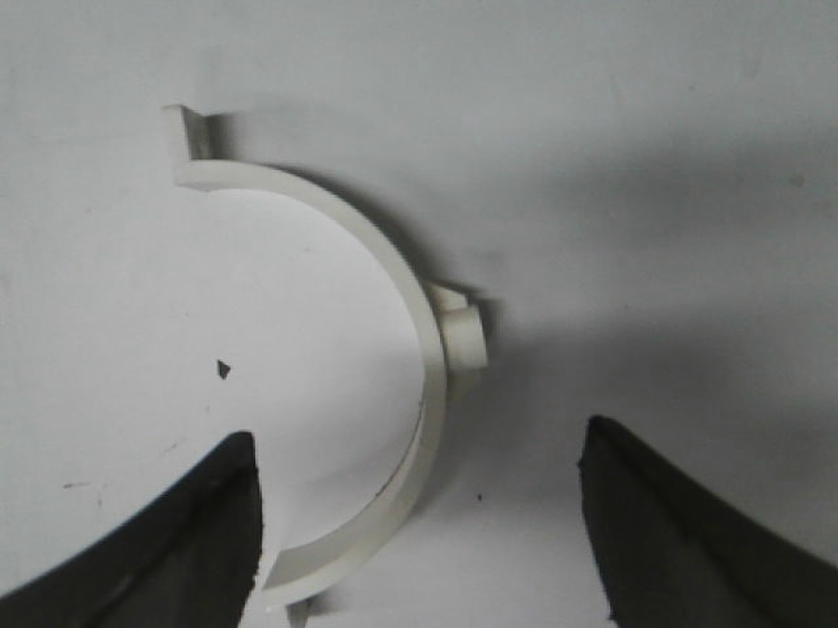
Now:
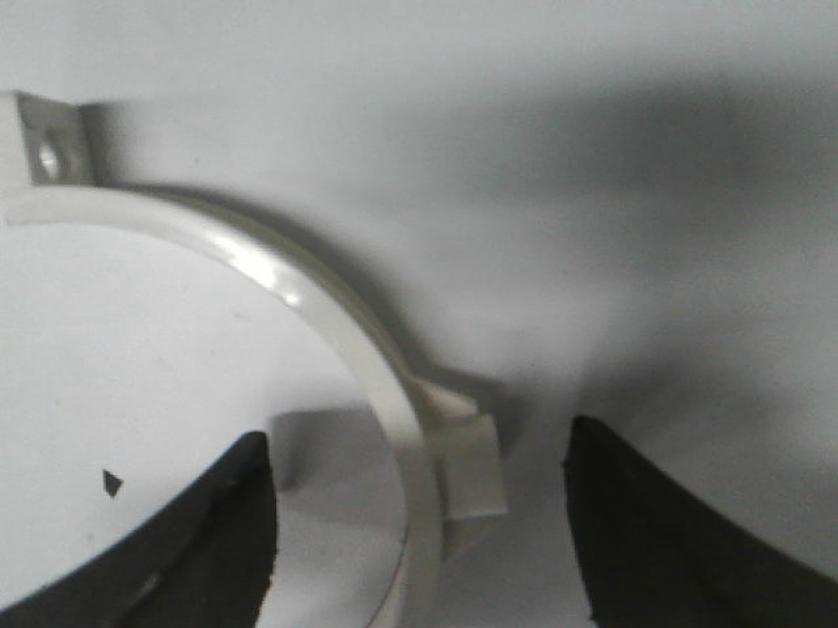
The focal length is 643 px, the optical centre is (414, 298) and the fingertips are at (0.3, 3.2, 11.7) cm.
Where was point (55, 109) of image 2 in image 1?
[197, 117]
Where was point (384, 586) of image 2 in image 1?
[407, 440]
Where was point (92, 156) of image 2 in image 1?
[212, 148]
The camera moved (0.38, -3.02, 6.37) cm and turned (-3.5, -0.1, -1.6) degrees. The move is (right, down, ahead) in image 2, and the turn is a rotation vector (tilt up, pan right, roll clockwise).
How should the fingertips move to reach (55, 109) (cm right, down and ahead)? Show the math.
Match in image 1: (197, 117)
Lens distortion: small
With the camera's turn undone = (197, 117) rotated by (3.5, 0.1, 1.6) degrees = (200, 68)
Disparity in x = 200 - 55 = 145 px
Pixels from centre = 200 - 414 = -214 px
Depth = (focal length × move right - pixels from centre × move ahead) / disparity = (643 × 0.38 - (-214) × 6.37) / 145 = (244.34 - (-1363.18)) / 145 = 1607.52 / 145 = 11.1 cm
Right of the camera = (x - centre x) × depth / focal length = (55 - 414) × 11.1 / 643 = -6.2 cm
Down from the camera = (y - centre y) × depth / focal length = (109 - 298) × 11.1 / 643 = -3.3 cm
From the fingertips = (right, down, depth) - fingertips = (-6.2, -3.3, 11.1) - (0.3, 3.2, 11.7) = (-6.5, -6.5, -0.6) cm
Would the fingertips close on that exact spot? no
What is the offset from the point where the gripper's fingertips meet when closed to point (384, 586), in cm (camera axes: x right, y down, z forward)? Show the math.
Match in image 1: (407, 440)
Lens distortion: small
With the camera's turn undone = (407, 440) rotated by (3.5, 0.1, 1.6) degrees = (405, 399)
Disparity in y = 399 - 586 = -187 px
Pixels from centre = 399 - 298 = 101 px
Depth = (focal length × move down - pixels from centre × move ahead) / disparity = (643 × (-3.02) - 101 × 6.37) / (-187) = (-1941.86 - 643.37) / (-187) = -2585.23 / (-187) = 13.8 cm
Right of the camera = (x - centre x) × depth / focal length = (384 - 414) × 13.8 / 643 = -0.6 cm
Down from the camera = (y - centre y) × depth / focal length = (586 - 298) × 13.8 / 643 = 6.2 cm
From the fingertips = (right, down, depth) - fingertips = (-0.6, 6.2, 13.8) - (0.3, 3.2, 11.7) = (-0.9, 3.0, 2.1) cm
Would the fingertips close on that exact spot? no
